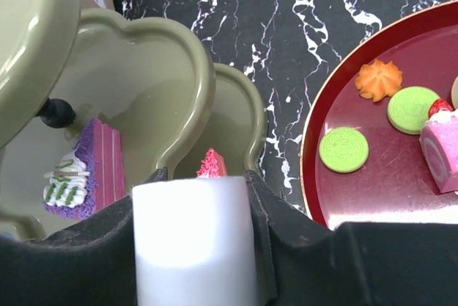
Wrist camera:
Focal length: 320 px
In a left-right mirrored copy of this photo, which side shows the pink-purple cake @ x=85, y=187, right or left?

right

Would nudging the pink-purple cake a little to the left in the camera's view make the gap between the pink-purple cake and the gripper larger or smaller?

larger

